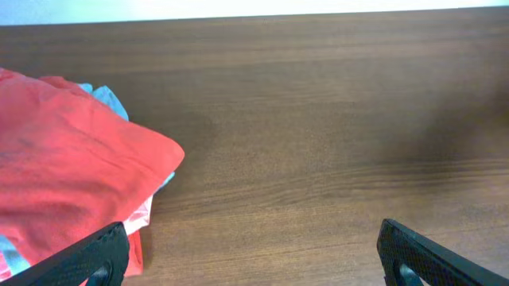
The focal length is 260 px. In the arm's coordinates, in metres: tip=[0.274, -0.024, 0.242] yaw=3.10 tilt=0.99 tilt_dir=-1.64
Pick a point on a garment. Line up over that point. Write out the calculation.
Garment: pixel (62, 130)
Where the gripper would land: (245, 275)
Gap right in the image ≈ -0.196 m
Gap up in the image ≈ 0.126 m
Image right, in the arm's axes = (cos(yaw), sin(yaw)) = (cos(3.10), sin(3.10)) = (-0.999, 0.042)
Image up, in the arm's axes = (-sin(yaw), cos(yaw)) = (-0.042, -0.999)
Move = gap right × image right + gap up × image up = -0.196 × (-0.999, 0.042) + 0.126 × (-0.042, -0.999) = (0.191, -0.134) m
New position = tip + move = (0.274, -0.024) + (0.191, -0.134) = (0.465, -0.158) m
Length of the move = √(0.191² + (-0.134)²) = 0.233 m
Lined up already (within 0.02 m)? 0.233 ≥ 0.02, so no
